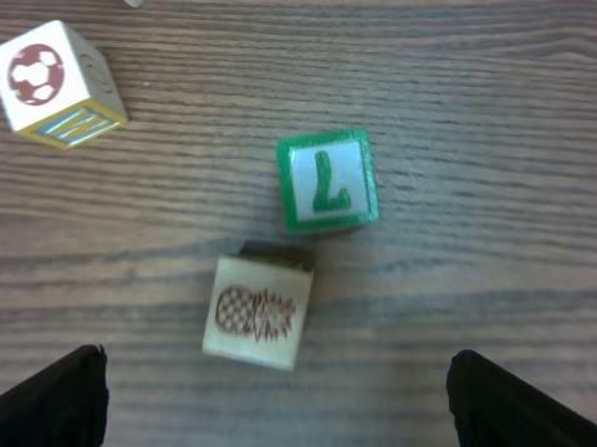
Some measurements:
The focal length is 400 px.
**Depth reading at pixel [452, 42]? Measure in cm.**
15.5 cm

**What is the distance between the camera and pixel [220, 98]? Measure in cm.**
16.0 cm

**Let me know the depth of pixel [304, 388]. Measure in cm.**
15.4 cm

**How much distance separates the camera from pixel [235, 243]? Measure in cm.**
15.8 cm

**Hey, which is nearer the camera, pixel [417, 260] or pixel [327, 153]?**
pixel [327, 153]

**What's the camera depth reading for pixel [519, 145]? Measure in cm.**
15.2 cm

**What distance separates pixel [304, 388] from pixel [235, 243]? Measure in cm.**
6.1 cm

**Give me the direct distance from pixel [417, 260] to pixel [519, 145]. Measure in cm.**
5.7 cm

